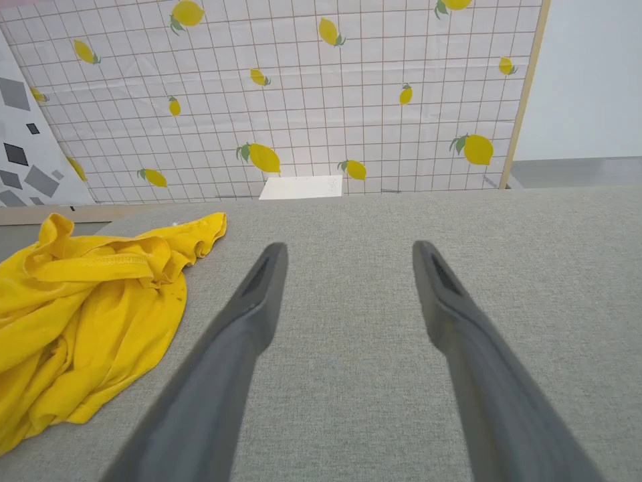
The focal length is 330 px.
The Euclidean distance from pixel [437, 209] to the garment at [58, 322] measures 36.7 cm.
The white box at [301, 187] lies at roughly 92.5 cm from the camera.
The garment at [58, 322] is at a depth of 22.3 cm.
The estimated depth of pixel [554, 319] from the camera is 24.5 cm.
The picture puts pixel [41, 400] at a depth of 21.2 cm.
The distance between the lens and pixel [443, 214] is 37.7 cm.
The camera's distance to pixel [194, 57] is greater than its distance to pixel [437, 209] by 39.8 cm.
